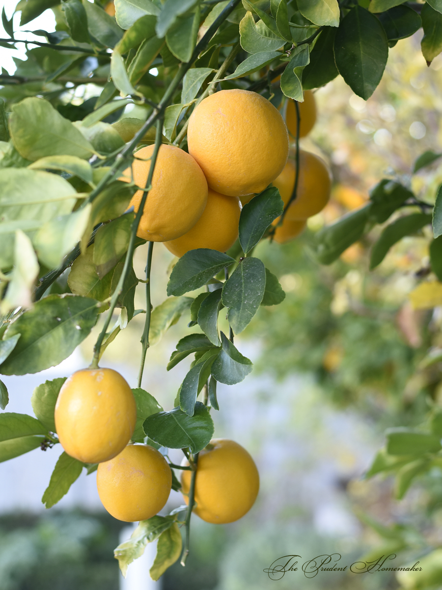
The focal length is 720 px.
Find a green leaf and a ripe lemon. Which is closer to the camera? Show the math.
Green leaf: at (360, 50), depth ~ 54.2 cm
Ripe lemon: at (237, 141), depth ~ 47.8 cm
Comparison: 47.8 < 54.2
Answer: ripe lemon
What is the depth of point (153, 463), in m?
0.483
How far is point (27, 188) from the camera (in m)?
0.388
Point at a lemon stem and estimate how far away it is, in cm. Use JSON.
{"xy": [149, 314], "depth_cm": 49.4}
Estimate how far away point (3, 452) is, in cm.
50.5
